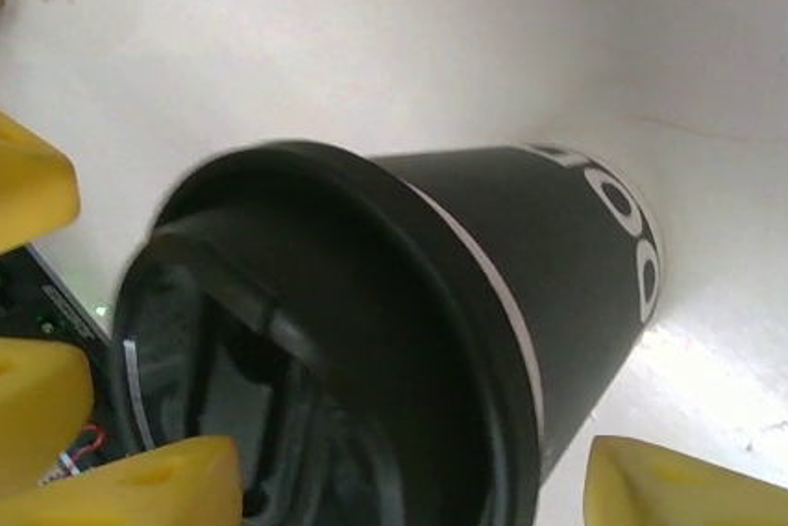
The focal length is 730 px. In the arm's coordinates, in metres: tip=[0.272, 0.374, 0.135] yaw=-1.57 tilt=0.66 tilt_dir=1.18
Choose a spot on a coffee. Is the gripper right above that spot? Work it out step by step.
Coffee: pixel (370, 399)
Going straight down, the gripper lands at: (427, 462)
Gap right in the picture ≈ -0.006 m
Gap up in the picture ≈ 0.010 m
Picture right, in the arm's axes = (cos(yaw), sin(yaw)) = (cos(-1.57), sin(-1.57)) = (0.001, -1.000)
Picture up, in the arm's axes = (-sin(yaw), cos(yaw)) = (1.000, 0.001)
Move = gap right × picture right + gap up × picture up = -0.006 × (0.001, -1.000) + 0.010 × (1.000, 0.001) = (0.010, 0.006) m
Target = tip + move = (0.272, 0.374) + (0.010, 0.006) = (0.282, 0.380) m
Distance to move = √(0.010² + 0.006²) = 0.012 m
Lined up (within 0.02 m)? 0.012 < 0.02, so yes
